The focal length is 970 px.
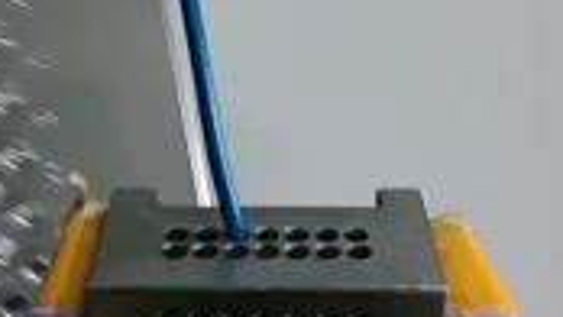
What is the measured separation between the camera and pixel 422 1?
1.225 feet

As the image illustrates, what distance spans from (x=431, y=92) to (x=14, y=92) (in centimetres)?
15.8

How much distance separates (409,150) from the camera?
1.250 feet

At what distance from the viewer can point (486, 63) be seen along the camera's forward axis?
1.258 feet

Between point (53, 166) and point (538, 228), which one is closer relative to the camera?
point (53, 166)

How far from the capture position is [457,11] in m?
0.38

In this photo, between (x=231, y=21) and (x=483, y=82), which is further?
(x=483, y=82)

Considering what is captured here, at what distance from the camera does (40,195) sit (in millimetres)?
334

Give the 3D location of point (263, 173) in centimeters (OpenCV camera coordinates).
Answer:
(-0.7, 0.5, 36.3)

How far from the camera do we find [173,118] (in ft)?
1.13

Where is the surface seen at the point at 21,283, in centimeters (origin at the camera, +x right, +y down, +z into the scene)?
(-9.0, 4.3, 33.6)

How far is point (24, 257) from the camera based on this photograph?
13.20 inches

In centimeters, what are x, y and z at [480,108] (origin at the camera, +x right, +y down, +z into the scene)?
(7.8, -2.0, 38.5)

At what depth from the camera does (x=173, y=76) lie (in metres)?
0.34

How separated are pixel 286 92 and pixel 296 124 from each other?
0.01 m

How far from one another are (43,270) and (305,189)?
10.0cm

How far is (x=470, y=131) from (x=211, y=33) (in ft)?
0.36

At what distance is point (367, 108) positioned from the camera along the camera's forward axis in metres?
0.37

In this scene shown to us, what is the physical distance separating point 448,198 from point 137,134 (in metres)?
0.13

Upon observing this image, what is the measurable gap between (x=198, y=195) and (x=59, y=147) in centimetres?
5.3
